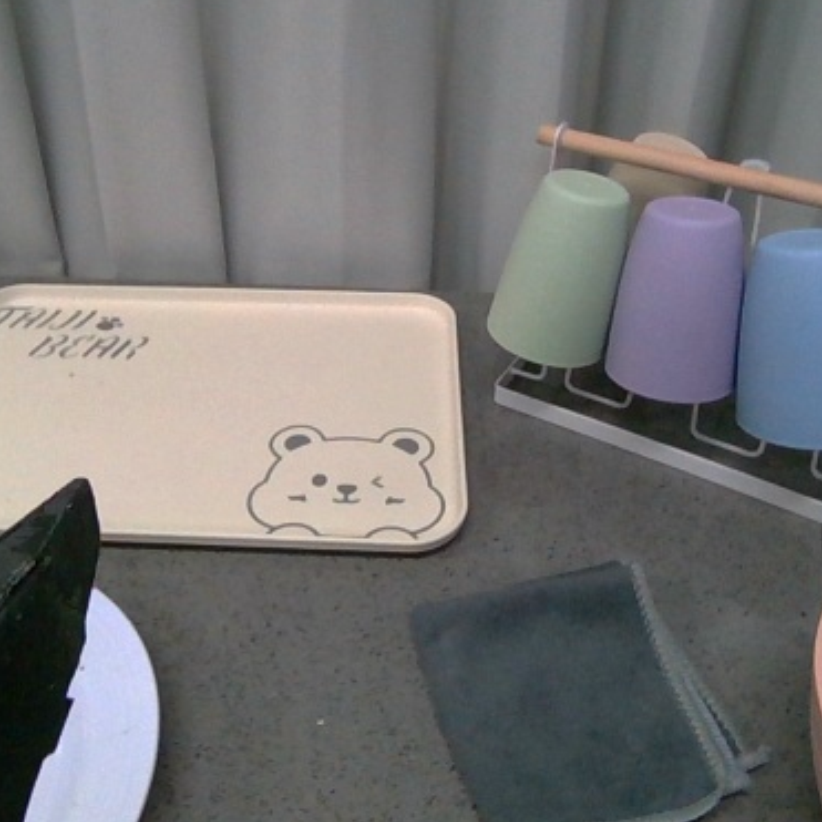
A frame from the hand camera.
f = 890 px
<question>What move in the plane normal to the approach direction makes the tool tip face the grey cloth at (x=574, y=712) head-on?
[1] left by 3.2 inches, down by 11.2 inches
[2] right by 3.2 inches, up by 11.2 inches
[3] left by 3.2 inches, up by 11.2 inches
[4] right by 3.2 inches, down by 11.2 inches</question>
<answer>4</answer>
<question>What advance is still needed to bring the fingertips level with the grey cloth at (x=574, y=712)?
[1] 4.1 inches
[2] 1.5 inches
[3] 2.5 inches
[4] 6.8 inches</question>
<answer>4</answer>
